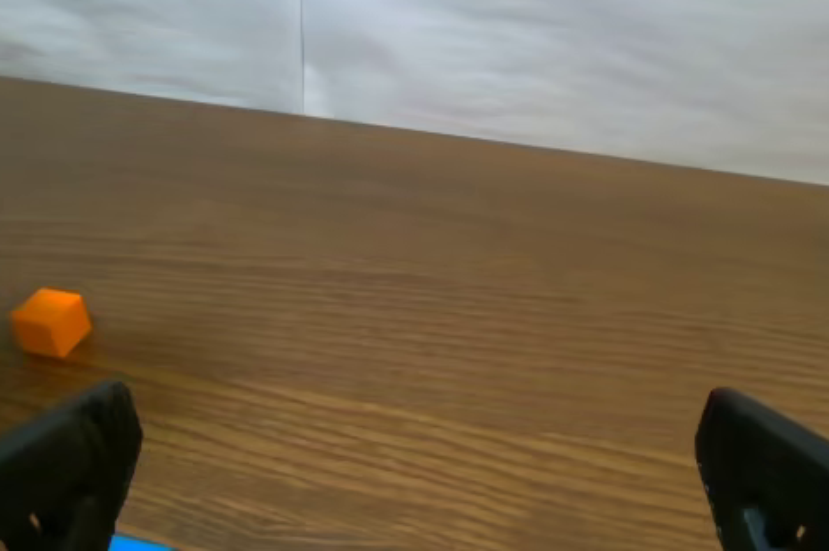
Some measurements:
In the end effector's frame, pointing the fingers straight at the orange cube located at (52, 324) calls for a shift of 0.206 metres to the left and 0.119 metres down.
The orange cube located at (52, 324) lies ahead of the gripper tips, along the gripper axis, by 0.182 metres.
